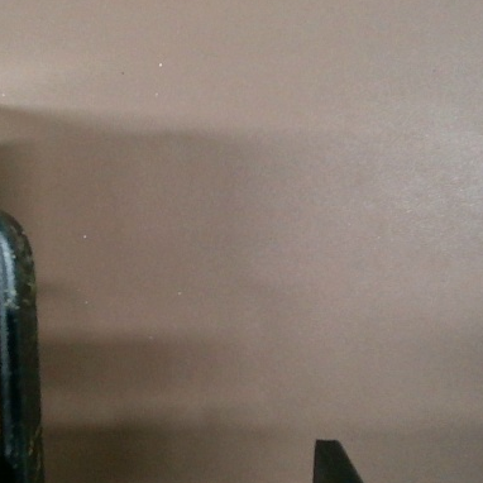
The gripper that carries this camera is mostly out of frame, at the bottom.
Operator: How should I move — left/right, up/down — so the gripper aims at the black handle located at [18, 392]? Reply in plain English.
Robot: 3.8 cm left and 3.6 cm up in the gripper's frame.
